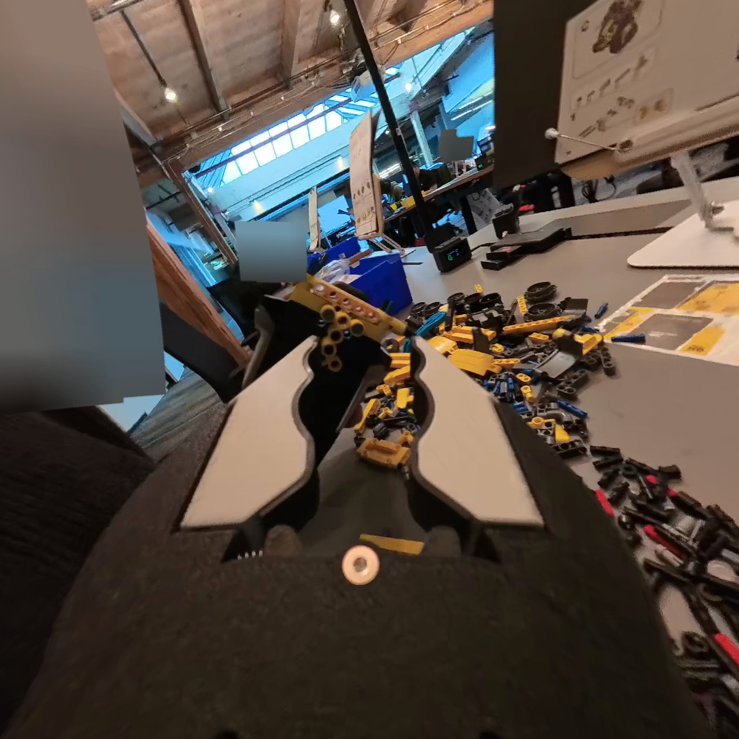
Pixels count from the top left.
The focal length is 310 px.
What's the camera depth reading for the spot at x=485, y=464? (Unit: millimetres) Return JSON.
=> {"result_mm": 75}
How far does the spot at x=266, y=48 lie from the point of view of this shot? (Unit: millimetres) Return JSON.
=> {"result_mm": 4505}
How far does the spot at x=637, y=458 lie from the point of view of this shot? (Unit: millimetres) Return JSON.
=> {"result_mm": 194}
Find the depth of the spot at x=64, y=534. (Unit: millimetres) Return JSON.
=> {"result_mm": 175}
i need the depth for the spot at x=226, y=290
(Unit: millimetres) Return JSON.
=> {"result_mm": 2371}
At what distance from the camera does the spot at x=247, y=306 appear? (Unit: millimetres) Return JSON.
=> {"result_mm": 2297}
